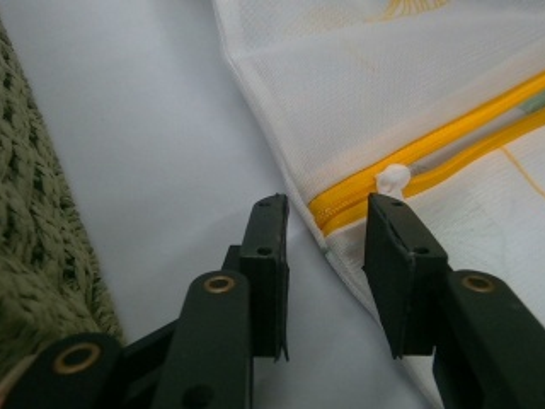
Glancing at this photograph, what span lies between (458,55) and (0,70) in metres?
0.163

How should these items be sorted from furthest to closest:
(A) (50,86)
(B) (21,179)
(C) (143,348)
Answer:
1. (A) (50,86)
2. (B) (21,179)
3. (C) (143,348)

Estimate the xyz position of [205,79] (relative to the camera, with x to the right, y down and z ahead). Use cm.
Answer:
(-2.9, -5.5, 16.2)

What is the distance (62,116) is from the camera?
0.153m

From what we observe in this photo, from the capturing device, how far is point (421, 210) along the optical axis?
4.20 inches

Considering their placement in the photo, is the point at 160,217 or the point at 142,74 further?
the point at 142,74

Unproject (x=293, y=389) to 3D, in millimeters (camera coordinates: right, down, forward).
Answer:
(6, 47, 94)

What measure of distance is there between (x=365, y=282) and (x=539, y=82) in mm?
116

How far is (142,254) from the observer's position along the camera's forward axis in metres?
0.117

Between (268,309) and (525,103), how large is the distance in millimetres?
130

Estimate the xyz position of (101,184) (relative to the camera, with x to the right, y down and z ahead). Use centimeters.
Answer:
(-6.0, -0.7, 13.3)

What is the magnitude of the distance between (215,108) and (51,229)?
8.0 cm

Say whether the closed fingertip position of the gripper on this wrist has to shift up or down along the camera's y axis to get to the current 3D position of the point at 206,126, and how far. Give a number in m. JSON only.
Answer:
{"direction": "up", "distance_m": 0.038}

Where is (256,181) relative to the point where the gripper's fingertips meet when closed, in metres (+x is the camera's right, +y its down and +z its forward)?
(-0.020, -0.015, 0.011)

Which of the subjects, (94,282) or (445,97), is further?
(445,97)

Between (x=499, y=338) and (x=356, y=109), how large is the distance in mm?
90

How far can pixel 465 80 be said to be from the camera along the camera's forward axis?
135 millimetres

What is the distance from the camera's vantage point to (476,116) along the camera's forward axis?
12.9 centimetres

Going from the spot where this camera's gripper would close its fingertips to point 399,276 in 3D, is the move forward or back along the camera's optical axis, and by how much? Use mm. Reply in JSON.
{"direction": "back", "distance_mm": 39}

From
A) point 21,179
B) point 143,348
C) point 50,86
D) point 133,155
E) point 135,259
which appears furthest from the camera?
point 50,86

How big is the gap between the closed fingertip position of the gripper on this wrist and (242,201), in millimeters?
30

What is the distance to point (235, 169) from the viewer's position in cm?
13.4

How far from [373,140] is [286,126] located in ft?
0.096

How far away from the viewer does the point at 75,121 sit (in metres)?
0.152

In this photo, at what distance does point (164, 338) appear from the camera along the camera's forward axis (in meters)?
0.065

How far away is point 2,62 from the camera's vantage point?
0.138 m

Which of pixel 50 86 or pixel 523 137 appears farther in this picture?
pixel 50 86
